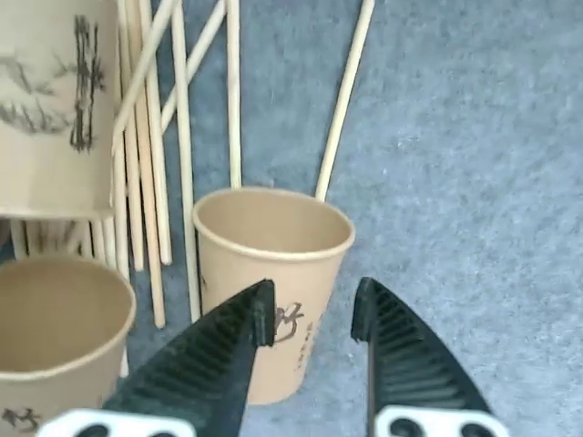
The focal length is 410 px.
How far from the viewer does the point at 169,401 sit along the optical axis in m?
0.083

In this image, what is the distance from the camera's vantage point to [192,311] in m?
0.239

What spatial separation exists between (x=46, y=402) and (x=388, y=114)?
203mm

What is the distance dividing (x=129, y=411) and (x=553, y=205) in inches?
9.04

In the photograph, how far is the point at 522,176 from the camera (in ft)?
0.729

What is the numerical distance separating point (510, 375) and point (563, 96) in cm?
16.4

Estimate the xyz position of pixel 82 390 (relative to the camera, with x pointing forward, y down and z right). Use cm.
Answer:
(17.7, 7.4, -9.5)

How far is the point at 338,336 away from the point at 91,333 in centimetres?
14.2

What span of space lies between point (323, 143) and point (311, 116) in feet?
0.051

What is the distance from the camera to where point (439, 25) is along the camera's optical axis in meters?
0.203

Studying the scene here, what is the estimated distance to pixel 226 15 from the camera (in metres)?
0.201

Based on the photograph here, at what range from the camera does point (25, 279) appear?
224mm

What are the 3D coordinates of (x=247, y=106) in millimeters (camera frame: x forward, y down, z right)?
(212, -58, -29)

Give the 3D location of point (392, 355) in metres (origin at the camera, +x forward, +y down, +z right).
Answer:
(0.096, 0.032, 0.021)

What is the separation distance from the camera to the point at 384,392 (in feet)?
0.277

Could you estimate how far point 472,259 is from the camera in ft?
0.769

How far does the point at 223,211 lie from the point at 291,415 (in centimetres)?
13.8

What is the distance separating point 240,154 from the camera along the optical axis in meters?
0.218
